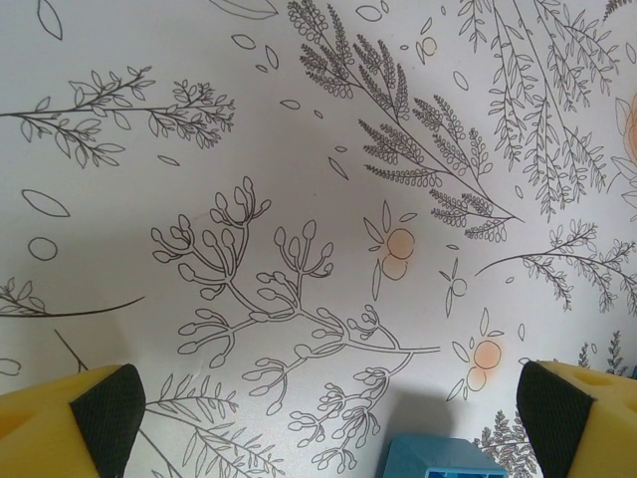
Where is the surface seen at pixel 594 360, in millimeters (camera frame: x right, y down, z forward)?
(119, 53, 167)

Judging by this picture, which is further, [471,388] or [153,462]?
[471,388]

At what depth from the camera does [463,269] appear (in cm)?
14.1

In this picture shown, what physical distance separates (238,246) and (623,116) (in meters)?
0.171

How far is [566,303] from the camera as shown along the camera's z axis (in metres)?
0.159

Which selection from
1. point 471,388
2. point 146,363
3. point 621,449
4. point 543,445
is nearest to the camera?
point 621,449

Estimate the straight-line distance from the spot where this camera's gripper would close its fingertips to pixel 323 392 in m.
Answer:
0.035

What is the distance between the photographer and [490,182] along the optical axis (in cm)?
14.3

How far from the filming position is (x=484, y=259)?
0.144 metres

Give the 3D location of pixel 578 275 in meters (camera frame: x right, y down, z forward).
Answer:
(0.108, 0.015, 0.161)

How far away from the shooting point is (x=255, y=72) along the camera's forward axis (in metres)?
0.112

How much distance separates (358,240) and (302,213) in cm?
2.1

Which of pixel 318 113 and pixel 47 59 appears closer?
pixel 47 59

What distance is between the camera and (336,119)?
0.398 feet

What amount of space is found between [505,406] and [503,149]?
0.100m

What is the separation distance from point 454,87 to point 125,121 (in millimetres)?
106

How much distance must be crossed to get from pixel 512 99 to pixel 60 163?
0.149 m

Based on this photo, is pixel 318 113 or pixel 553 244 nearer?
pixel 318 113

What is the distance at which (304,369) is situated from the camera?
12.2 centimetres

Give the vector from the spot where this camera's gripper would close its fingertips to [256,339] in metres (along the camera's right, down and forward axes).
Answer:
(-0.022, -0.004, 0.023)

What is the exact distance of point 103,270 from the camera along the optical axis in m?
0.102

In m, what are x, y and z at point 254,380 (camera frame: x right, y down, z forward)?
(-0.020, 0.043, 0.117)

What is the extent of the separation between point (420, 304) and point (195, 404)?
79 millimetres

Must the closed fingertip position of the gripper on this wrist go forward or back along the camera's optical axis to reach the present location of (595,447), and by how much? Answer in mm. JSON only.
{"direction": "back", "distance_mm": 25}

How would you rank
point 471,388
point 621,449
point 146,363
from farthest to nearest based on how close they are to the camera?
point 471,388 → point 146,363 → point 621,449

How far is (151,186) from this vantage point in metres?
0.104

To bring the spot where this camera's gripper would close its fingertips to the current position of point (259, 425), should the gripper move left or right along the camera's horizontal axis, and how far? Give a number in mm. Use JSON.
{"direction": "left", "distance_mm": 21}
